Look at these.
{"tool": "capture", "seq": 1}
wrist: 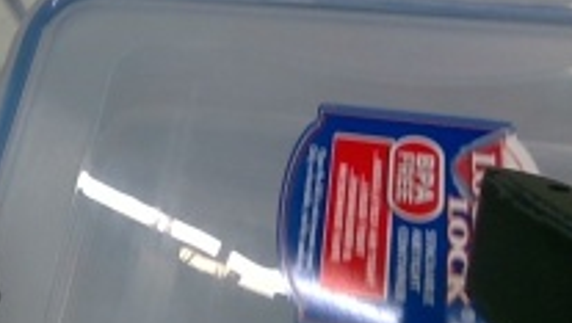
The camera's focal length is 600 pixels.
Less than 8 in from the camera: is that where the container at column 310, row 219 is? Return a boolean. True
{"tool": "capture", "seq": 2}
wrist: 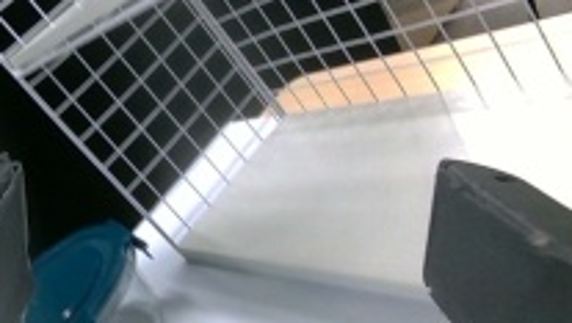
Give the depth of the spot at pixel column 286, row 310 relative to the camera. 13.6 in.
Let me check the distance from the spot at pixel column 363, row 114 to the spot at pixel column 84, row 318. 9.3 in.
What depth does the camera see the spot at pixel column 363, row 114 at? 17.4 in.
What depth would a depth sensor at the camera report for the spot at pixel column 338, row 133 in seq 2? 17.4 in.
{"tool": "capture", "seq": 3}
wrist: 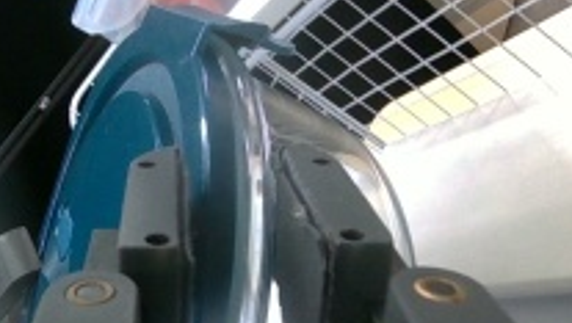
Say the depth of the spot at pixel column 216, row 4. 10.0 in.
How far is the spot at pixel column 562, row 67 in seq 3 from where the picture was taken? 15.6 in.
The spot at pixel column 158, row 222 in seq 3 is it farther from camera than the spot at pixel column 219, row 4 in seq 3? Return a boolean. False
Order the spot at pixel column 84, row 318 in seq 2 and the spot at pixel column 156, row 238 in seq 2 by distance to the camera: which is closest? The spot at pixel column 84, row 318 in seq 2.
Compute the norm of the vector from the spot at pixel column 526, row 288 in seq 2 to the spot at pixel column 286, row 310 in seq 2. 10.8 in.
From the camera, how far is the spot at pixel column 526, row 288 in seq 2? 3.2 in.
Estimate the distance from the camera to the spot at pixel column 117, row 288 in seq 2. 13.4 in.
